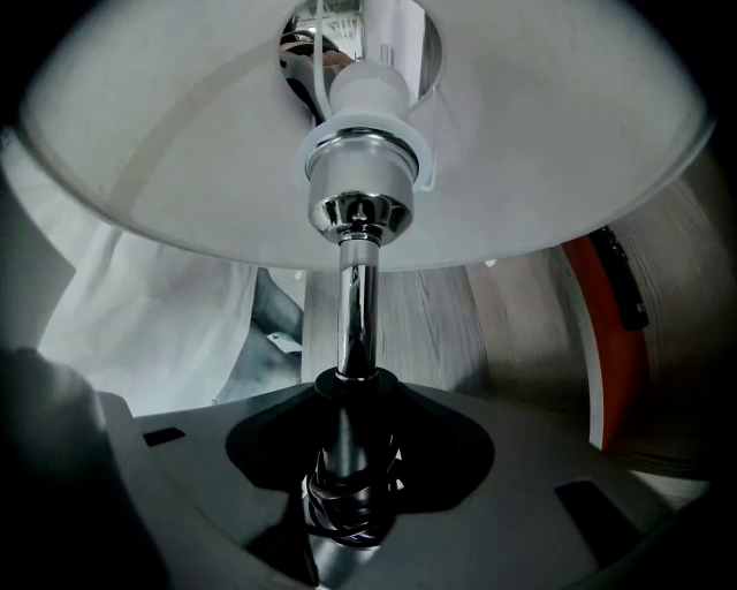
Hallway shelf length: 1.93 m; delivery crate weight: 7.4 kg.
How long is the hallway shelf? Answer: The hallway shelf is 1.93 m long.
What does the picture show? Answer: A wide-angle, mostly grey view of a table lamp with a pale shade and a shiny metal stem standing on a dark, glossy surface, with a red-orange object at the right.
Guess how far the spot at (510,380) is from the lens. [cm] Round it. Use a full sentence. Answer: Seen from the camera, the spot at (510,380) lies at a depth of 28 centimetres.
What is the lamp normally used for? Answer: Lighting a room
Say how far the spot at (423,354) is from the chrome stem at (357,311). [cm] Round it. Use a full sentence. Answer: Between the spot at (423,354) and the chrome stem at (357,311), the distance is 36 centimetres.
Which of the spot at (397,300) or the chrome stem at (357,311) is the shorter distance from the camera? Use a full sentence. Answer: Of the chrome stem at (357,311) and the spot at (397,300), the one nearer the lens is the chrome stem at (357,311).
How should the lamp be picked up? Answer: Grip it firmly by its stem and lift it upright, without pulling on the shade.
